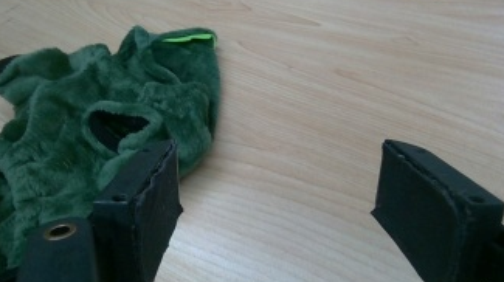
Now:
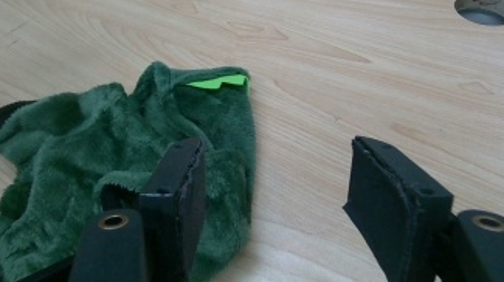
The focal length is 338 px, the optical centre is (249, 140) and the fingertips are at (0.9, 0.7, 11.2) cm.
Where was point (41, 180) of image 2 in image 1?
[37, 110]
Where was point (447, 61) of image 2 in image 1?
[383, 22]
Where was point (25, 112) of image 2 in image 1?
[23, 59]
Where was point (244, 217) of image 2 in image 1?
[205, 126]
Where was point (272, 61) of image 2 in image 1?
[237, 27]
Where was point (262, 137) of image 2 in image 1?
[226, 82]
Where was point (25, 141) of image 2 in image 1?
[23, 84]
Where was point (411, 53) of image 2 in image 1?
[354, 17]
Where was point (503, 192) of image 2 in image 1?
[419, 113]
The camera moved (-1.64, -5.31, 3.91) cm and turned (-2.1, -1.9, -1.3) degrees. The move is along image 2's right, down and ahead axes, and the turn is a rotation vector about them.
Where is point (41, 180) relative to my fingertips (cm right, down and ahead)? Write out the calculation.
In image 1: (37, 110)
Lens distortion: small
Corrected for the turn = (37, 110) rotated by (2.1, 1.9, 1.3) degrees = (52, 94)
Parallax in y = 94 - 180 = -86 px
Pixels from centre = 94 - 140 = -46 px
Depth = (focal length * move down - pixels from centre * move ahead) / parallax = (338 * (-5.31) - (-46) * 3.91) / (-86) = (-1794.78 - (-179.86)) / (-86) = -1614.92 / (-86) = 18.8 cm
Right of the camera = (x - centre x) * depth / focal length = (41 - 249) * 18.8 / 338 = -11.6 cm
Down from the camera = (y - centre y) * depth / focal length = (180 - 140) * 18.8 / 338 = 2.2 cm
Offset = (right, down, depth) - fingertips = (-11.6, 2.2, 18.8) - (0.9, 0.7, 11.2) = (-12.5, 1.5, 7.6) cm
Would closing now pinch that exact spot? no
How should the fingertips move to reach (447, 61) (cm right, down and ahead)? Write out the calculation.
In image 1: (383, 22)
Lens distortion: small
Corrected for the turn = (383, 22) rotated by (2.1, 1.9, 1.3) degrees = (401, 9)
Parallax in y = 9 - 61 = -52 px
Pixels from centre = 9 - 140 = -131 px
Depth = (focal length * move down - pixels from centre * move ahead) / parallax = (338 * (-5.31) - (-131) * 3.91) / (-52) = (-1794.78 - (-512.21)) / (-52) = -1282.57 / (-52) = 24.7 cm
Right of the camera: about 14.7 cm
Down from the camera: about -5.8 cm
Offset = (right, down, depth) - fingertips = (14.7, -5.8, 24.7) - (0.9, 0.7, 11.2) = (13.8, -6.5, 13.5) cm
Would closing now pinch that exact spot? no
